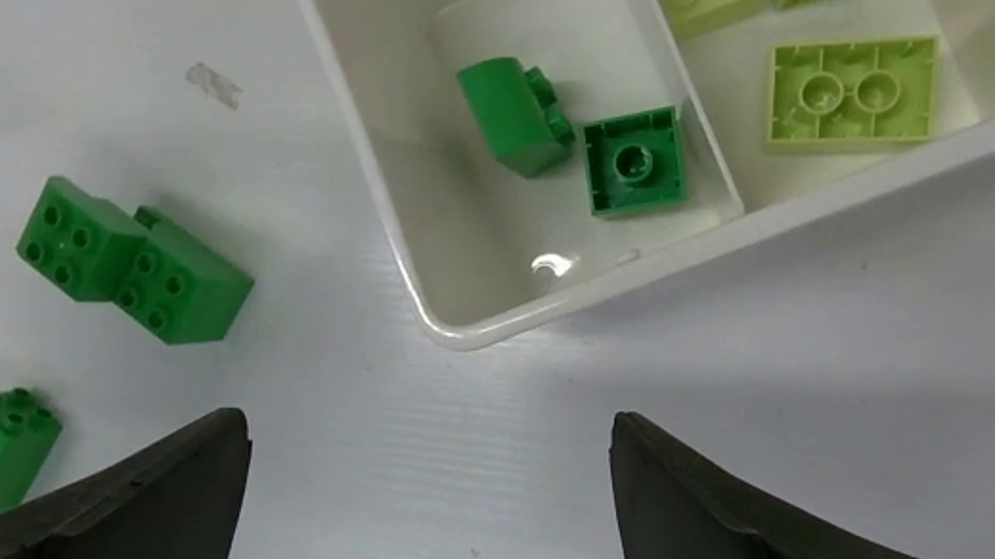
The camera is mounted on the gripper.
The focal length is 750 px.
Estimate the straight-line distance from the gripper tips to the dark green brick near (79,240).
Approximately 0.199 meters.
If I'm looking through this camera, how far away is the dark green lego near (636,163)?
Approximately 0.257 meters.
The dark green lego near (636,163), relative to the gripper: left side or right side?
Right.
